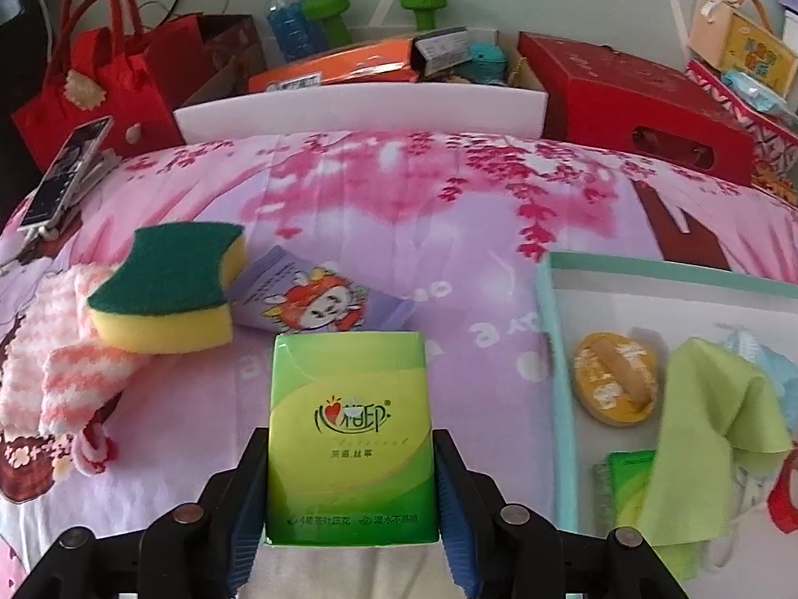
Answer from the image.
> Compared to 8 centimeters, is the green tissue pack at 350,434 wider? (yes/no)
No
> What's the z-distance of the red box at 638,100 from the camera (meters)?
~0.312 meters
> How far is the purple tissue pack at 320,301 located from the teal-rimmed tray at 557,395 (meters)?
~0.126 meters
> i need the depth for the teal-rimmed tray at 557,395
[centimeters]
~16.7 centimeters
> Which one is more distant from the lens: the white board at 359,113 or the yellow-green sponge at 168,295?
The white board
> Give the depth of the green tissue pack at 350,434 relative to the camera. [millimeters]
~104 millimeters
